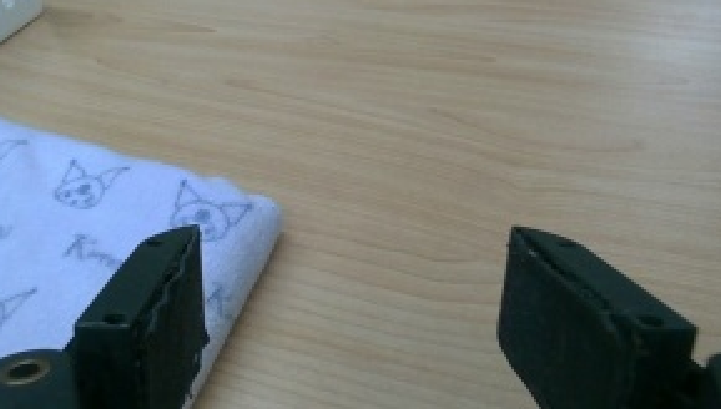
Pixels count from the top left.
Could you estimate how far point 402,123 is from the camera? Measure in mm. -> 277 mm
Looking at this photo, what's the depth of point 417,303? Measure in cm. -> 19.9 cm
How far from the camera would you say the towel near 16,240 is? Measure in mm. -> 182 mm
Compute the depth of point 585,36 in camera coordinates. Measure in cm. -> 33.8 cm
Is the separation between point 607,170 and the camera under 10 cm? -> nope
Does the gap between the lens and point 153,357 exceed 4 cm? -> yep
